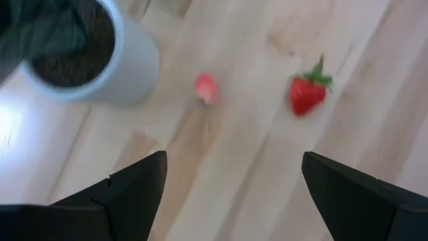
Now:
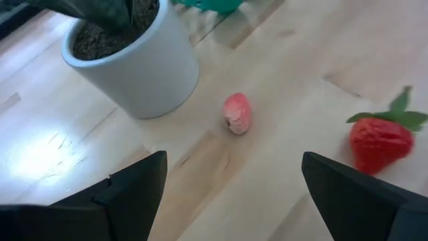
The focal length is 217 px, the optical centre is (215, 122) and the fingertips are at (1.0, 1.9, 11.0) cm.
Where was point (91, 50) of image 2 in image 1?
[61, 76]
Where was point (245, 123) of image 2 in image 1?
[215, 97]
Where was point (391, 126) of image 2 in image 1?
[312, 89]
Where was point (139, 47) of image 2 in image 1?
[113, 69]
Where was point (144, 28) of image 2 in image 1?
[106, 43]
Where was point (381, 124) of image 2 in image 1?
[307, 87]
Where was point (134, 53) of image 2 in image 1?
[111, 77]
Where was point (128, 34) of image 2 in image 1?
[92, 54]
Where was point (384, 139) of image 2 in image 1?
[308, 97]
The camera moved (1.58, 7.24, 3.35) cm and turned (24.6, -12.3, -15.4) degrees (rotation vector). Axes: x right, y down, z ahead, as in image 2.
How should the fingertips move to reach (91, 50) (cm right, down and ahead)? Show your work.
Match in image 1: (61, 76)
Lens distortion: small
Corrected for the turn = (61, 76) rotated by (-24.6, 12.3, 15.4) degrees = (129, 141)
Parallax in y = 141 - 50 = 91 px
Pixels from centre = 141 - 122 = 19 px
Depth = (focal length · move down - pixels from centre · move ahead) / parallax = (217 · 7.24 - 19 · 3.35) / 91 = (1571.08 - 63.65) / 91 = 1507.43 / 91 = 16.6 cm
Right of the camera = (x - centre x) · depth / focal length = (91 - 215) · 16.6 / 217 = -9.5 cm
Down from the camera = (y - centre y) · depth / focal length = (50 - 122) · 16.6 / 217 = -5.5 cm
From the fingertips = (right, down, depth) - fingertips = (-9.5, -5.5, 16.6) - (1.0, 1.9, 11.0) = (-10.5, -7.4, 5.6) cm
If I closed now, would that point be between the fingertips? no
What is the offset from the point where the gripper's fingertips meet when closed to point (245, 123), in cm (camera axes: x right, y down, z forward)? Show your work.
Match in image 1: (215, 97)
Lens distortion: small
Corrected for the turn = (215, 97) rotated by (-24.6, 12.3, 15.4) degrees = (257, 200)
Parallax in y = 200 - 123 = 77 px
Pixels from centre = 200 - 122 = 78 px
Depth = (focal length · move down - pixels from centre · move ahead) / parallax = (217 · 7.24 - 78 · 3.35) / 77 = (1571.08 - 261.3) / 77 = 1309.78 / 77 = 17.0 cm
Right of the camera = (x - centre x) · depth / focal length = (245 - 215) · 17.0 / 217 = 2.4 cm
Down from the camera = (y - centre y) · depth / focal length = (123 - 122) · 17.0 / 217 = 0.1 cm
From the fingertips = (right, down, depth) - fingertips = (2.4, 0.1, 17.0) - (1.0, 1.9, 11.0) = (1.4, -1.8, 6.0) cm
If I closed now, would that point be between the fingertips? no
